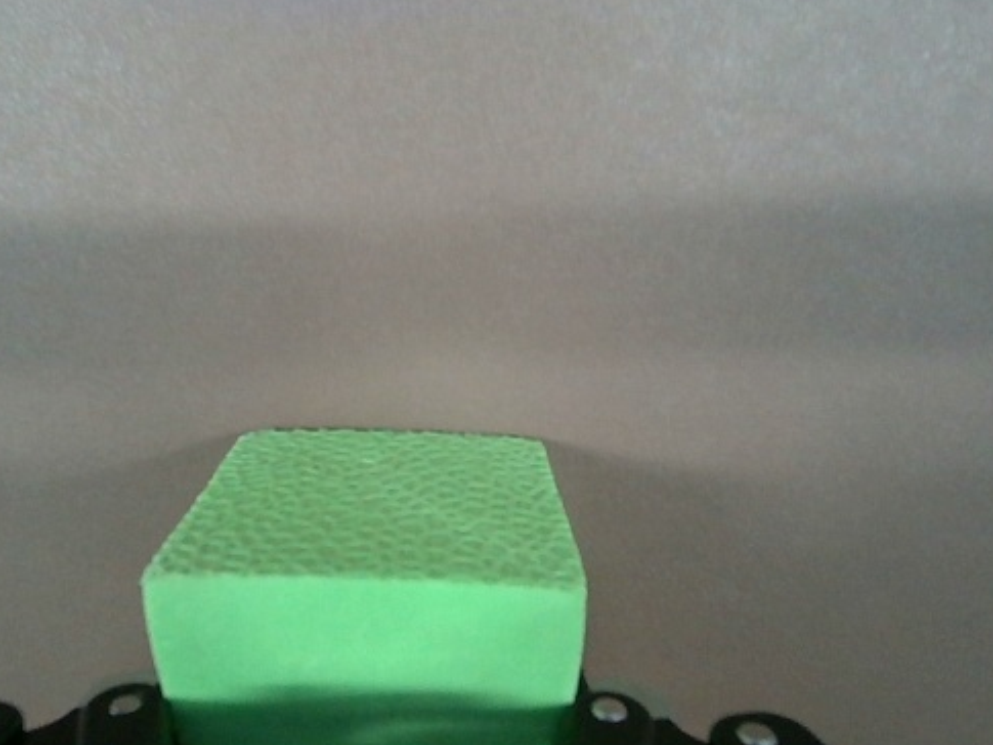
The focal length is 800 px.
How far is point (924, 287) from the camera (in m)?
0.152
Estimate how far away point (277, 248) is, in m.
0.153
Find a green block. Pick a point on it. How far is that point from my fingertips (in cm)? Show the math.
Where the fingertips would meet: at (388, 658), depth ≈ 16.4 cm
Green block: at (365, 600), depth ≈ 10.5 cm
Forward = object depth - fingertip depth = 10.5 - 16.4 = -5.9 cm
Right of the fingertips ≈ 0.1 cm
Down from the fingertips ≈ -3.0 cm
Straight-line distance = sqrt(forward^2 + right^2 + down^2) = sqrt((-5.9)^2 + 0.1^2 + (-3.0)^2) = 6.6 cm
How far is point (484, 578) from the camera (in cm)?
10.7
